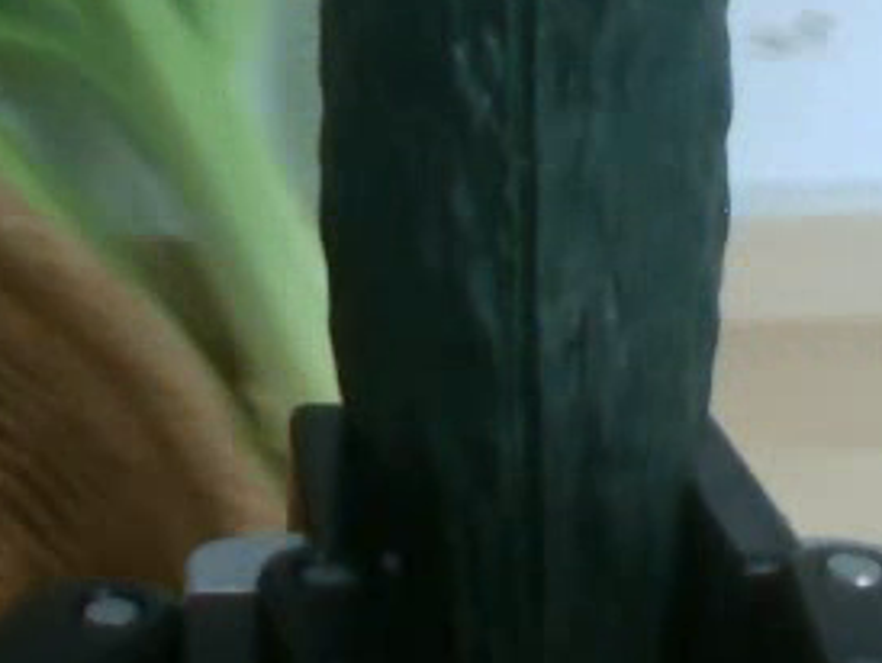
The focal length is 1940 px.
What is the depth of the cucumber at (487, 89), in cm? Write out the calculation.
Physical size ≈ 3.0 cm
Edges: (322, 81), (728, 101)
Apparent size = √((728 - 322)² + (101 - 81)²) = 406 px
Distance from the camera = focal length × physical size / apparent size = 1940 × 3.0 / 406 = 14.3 cm
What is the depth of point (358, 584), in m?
0.131
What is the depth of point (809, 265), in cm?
36.0
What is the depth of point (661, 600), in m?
0.152
